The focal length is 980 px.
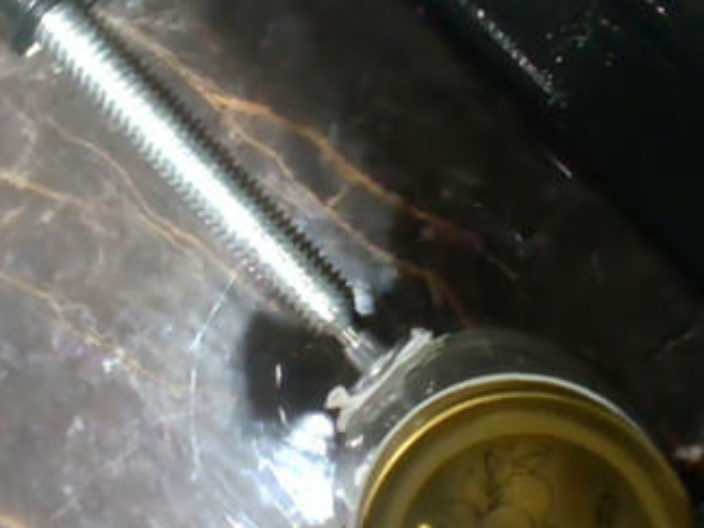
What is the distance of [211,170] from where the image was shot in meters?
0.277

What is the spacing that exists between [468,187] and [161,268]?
93 mm

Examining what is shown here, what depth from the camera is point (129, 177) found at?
0.291 m

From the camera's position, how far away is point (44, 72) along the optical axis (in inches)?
11.47

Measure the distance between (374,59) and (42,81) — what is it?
3.83 inches

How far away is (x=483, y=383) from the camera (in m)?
0.209

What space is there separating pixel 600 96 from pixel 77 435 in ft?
0.593

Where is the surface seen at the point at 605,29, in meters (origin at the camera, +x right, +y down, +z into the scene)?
(0.070, -0.065, 0.276)

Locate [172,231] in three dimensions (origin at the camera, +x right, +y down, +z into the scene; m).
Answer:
(-0.053, -0.010, 0.291)

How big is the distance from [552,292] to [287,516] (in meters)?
0.103

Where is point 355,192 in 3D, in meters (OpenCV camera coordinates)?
(0.001, -0.021, 0.288)

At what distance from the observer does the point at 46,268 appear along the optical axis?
29.2 centimetres

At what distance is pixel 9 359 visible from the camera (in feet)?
0.962

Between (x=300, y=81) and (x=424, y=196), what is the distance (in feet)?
0.161

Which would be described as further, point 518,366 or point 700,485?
point 700,485

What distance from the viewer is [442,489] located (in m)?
0.199

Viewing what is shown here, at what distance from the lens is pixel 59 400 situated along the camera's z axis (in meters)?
0.293

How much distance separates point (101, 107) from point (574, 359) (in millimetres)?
154

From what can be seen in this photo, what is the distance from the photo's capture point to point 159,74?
0.290 meters

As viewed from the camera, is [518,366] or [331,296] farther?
[331,296]

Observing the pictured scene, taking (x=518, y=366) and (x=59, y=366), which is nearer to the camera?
(x=518, y=366)
